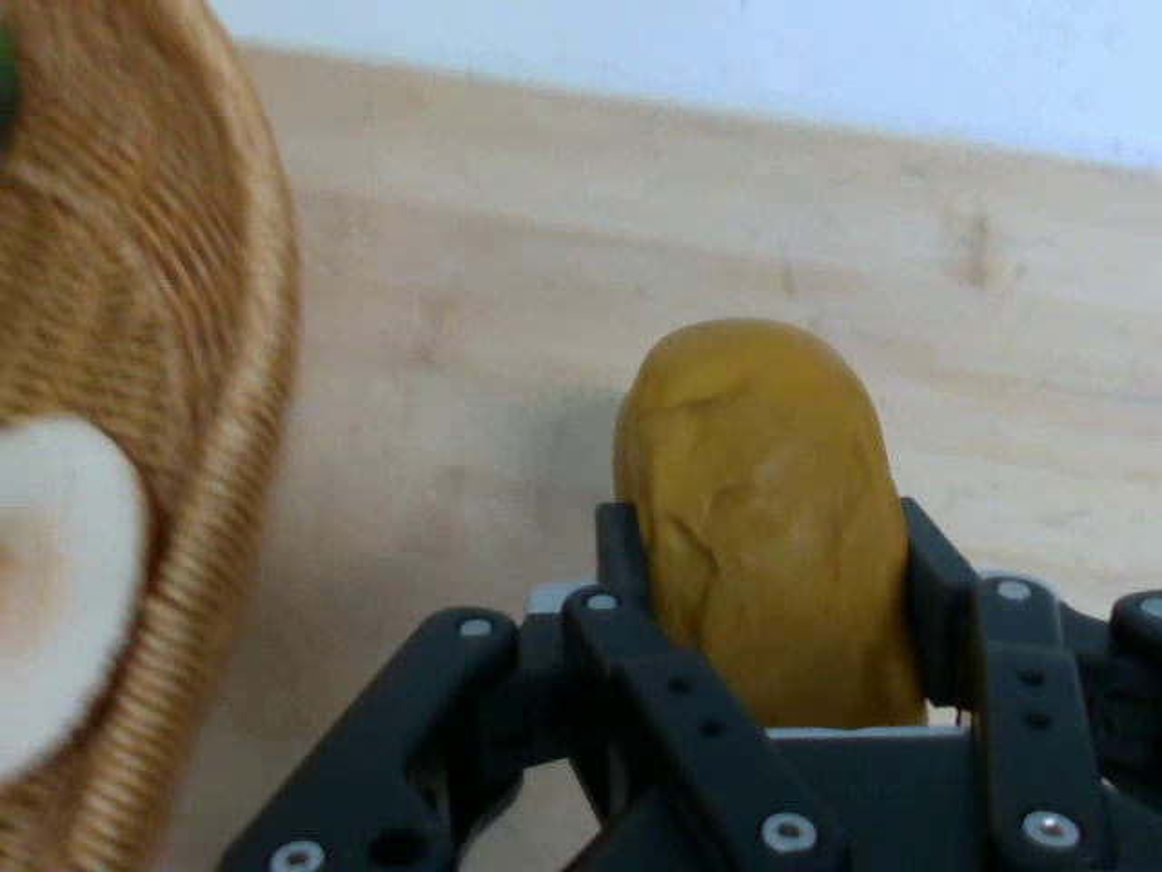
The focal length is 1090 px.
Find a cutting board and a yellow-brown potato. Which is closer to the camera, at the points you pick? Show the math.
Cutting board: at (545, 275), depth ≈ 29.1 cm
Yellow-brown potato: at (754, 420), depth ≈ 17.5 cm
Comparison: 17.5 < 29.1
Closer to the camera: yellow-brown potato
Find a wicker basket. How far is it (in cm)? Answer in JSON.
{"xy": [182, 362], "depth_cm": 27.6}
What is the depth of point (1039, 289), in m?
0.29
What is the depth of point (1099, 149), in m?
0.30
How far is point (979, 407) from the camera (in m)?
0.28
